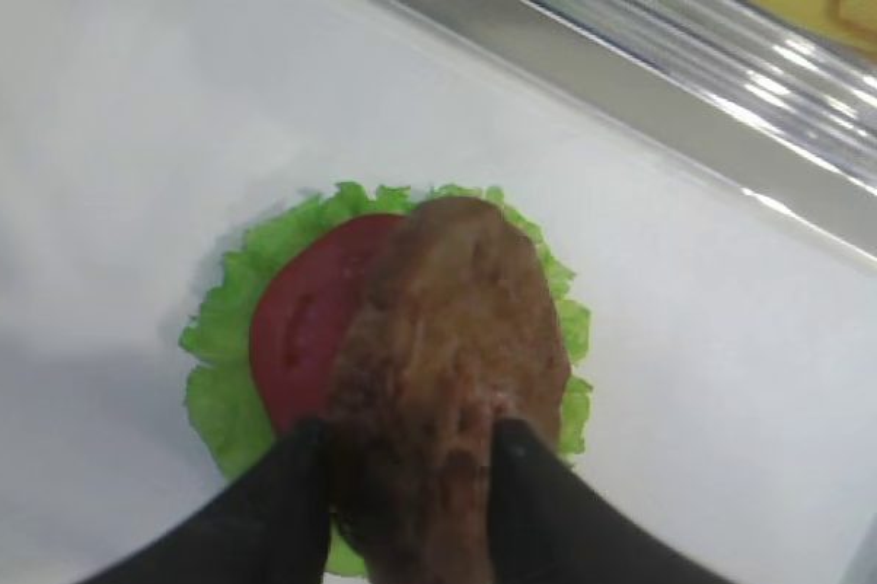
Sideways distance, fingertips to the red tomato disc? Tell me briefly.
Something like 0.031 m left.
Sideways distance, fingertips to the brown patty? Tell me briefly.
Something like 0.007 m right.
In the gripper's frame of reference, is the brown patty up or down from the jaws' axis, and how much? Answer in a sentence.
Move 0.024 m up.
